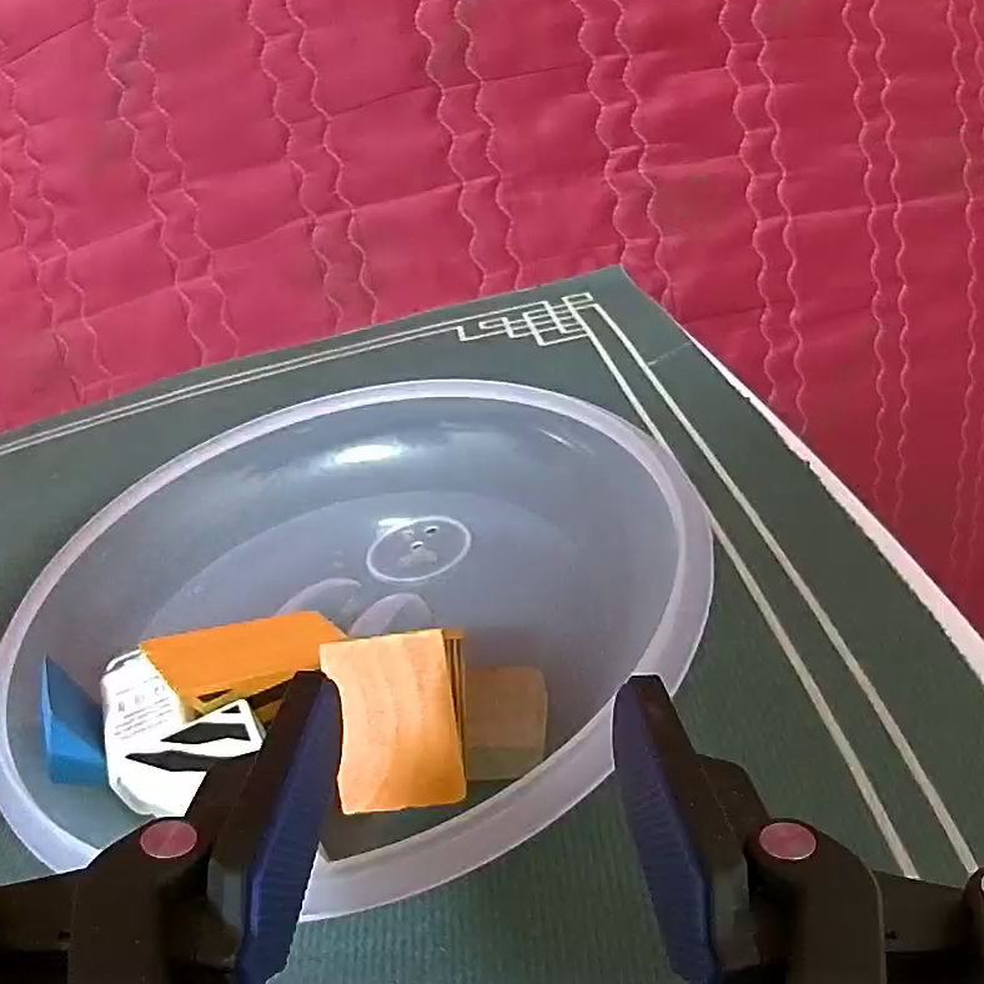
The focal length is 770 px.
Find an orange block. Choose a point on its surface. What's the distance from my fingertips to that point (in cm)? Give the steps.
Where the fingertips would meet: at (477, 702), depth ≈ 12.9 cm
Orange block: at (403, 679), depth ≈ 16.8 cm
Ahead = object depth - fingertip depth = 16.8 - 12.9 = 3.9 cm
Right of the fingertips ≈ -1.6 cm
Down from the fingertips ≈ 0.6 cm
Distance = sqrt(ahead^2 + right^2 + down^2) = sqrt(3.9^2 + (-1.6)^2 + 0.6^2) = 4.3 cm
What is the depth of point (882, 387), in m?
0.546
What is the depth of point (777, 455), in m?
0.277
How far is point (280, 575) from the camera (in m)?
0.273
